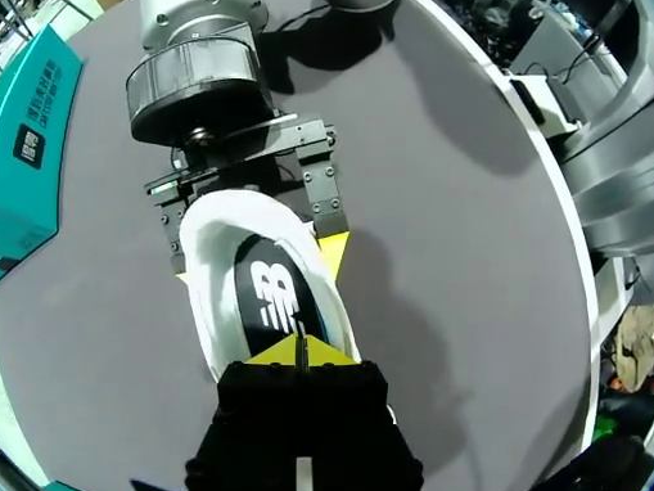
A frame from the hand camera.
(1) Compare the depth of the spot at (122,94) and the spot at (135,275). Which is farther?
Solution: the spot at (122,94)
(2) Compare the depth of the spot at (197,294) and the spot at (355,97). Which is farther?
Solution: the spot at (355,97)
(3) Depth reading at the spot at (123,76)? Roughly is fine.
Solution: about 26 cm
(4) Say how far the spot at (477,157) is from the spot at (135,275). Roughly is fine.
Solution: about 37 cm
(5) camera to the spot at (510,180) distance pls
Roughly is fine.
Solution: about 25 cm
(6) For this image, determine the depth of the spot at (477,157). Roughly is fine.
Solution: about 25 cm
